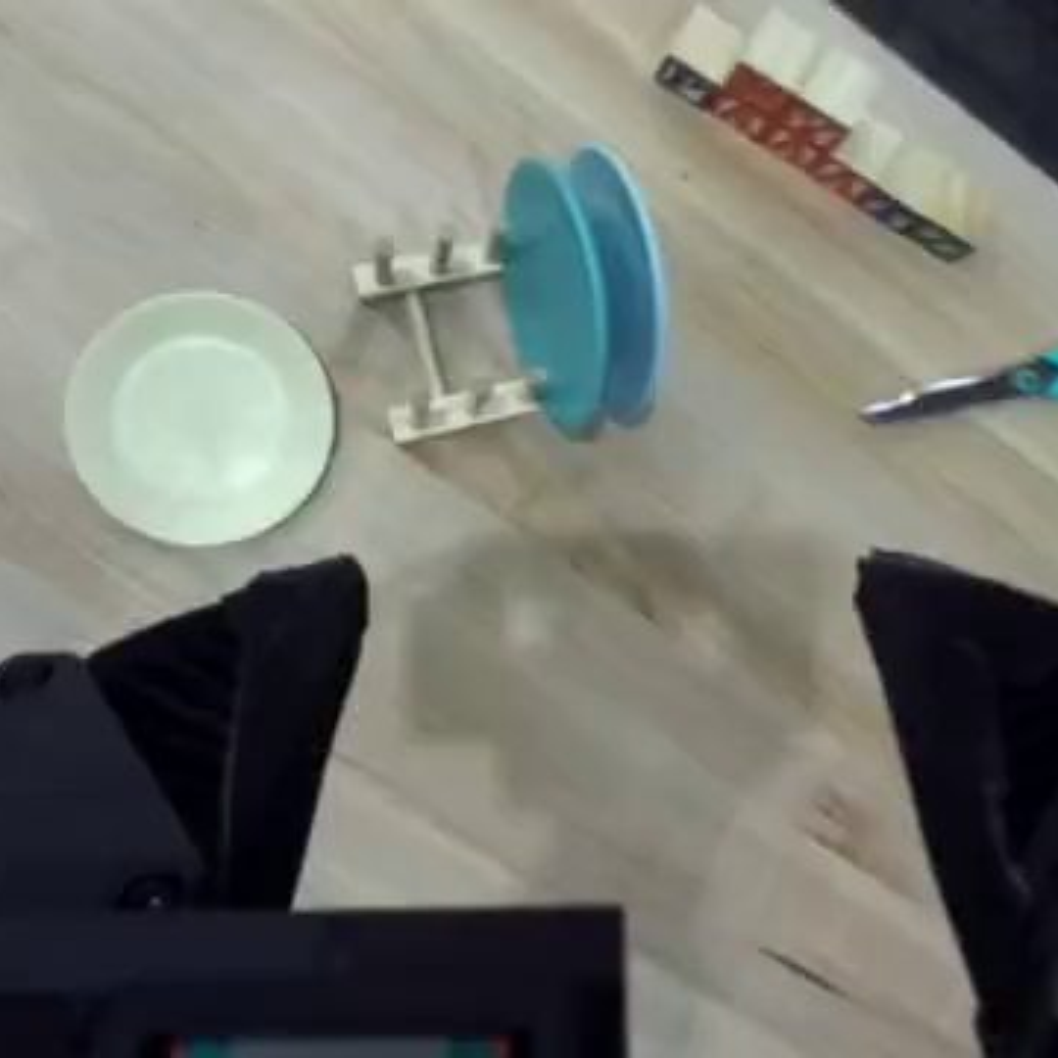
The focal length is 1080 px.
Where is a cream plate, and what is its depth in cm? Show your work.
Pixel: (198, 398)
Opposite edges: (66, 418), (333, 418)
Apparent size = 333 − 66 = 267 px
Physical size ≈ 11.5 cm
Depth = focal length × physical size / apparent size = 1080 × 11.5 / 267 = 46.5 cm
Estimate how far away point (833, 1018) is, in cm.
53.4
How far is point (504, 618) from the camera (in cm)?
51.3
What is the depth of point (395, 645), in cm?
50.3
